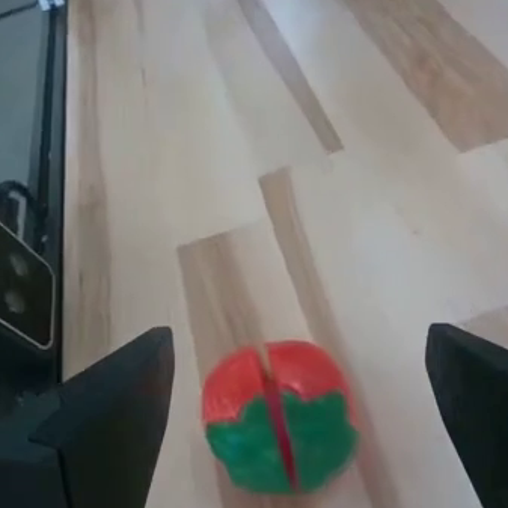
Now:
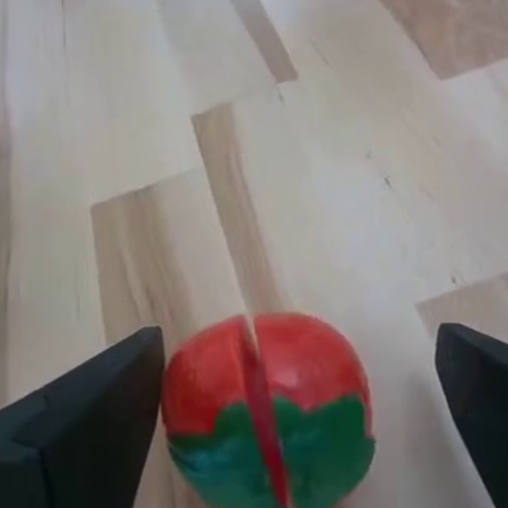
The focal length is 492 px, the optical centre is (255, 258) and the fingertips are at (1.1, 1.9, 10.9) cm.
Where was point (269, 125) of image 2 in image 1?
[321, 187]
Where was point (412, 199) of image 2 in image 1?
[437, 247]
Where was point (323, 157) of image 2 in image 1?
[365, 213]
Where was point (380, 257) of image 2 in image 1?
[413, 292]
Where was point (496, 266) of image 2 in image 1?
[503, 299]
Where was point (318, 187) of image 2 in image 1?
[363, 237]
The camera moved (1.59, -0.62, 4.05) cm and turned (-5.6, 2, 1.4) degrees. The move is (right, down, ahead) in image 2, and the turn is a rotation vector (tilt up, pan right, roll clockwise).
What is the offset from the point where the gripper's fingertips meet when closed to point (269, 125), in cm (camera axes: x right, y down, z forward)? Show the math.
In image 1: (321, 187)
Lens distortion: small
Corrected for the turn = (321, 187) rotated by (5.6, -2, -1.4) degrees = (302, 136)
Disparity in x = 302 - 269 = 33 px
Pixels from centre = 302 - 255 = 47 px
Depth = (focal length * move right - pixels from centre * move ahead) / disparity = (492 * 1.59 - 47 * 4.05) / 33 = (782.28 - 190.35) / 33 = 591.93 / 33 = 17.9 cm
Right of the camera = (x - centre x) * depth / focal length = (269 - 255) * 17.9 / 492 = 0.5 cm
Down from the camera = (y - centre y) * depth / focal length = (125 - 258) * 17.9 / 492 = -4.8 cm
Offset = (right, down, depth) - fingertips = (0.5, -4.8, 17.9) - (1.1, 1.9, 10.9) = (-0.6, -6.7, 7.0) cm
Between the fingers? no
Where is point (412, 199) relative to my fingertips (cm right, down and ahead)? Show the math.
In image 1: (437, 247)
Lens distortion: small
Corrected for the turn = (437, 247) rotated by (5.6, -2, -1.4) degrees = (418, 195)
Disparity in x = 418 - 412 = 6 px, too small to triangulate
Estimated depth ~ 14.9 cm
Right of the camera = (x - centre x) * depth / focal length = (412 - 255) * 14.9 / 492 = 4.8 cm
Down from the camera = (y - centre y) * depth / focal length = (199 - 258) * 14.9 / 492 = -1.8 cm
Offset = (right, down, depth) - fingertips = (4.8, -1.8, 14.9) - (1.1, 1.9, 10.9) = (3.7, -3.7, 4.0) cm
Between the fingers? no
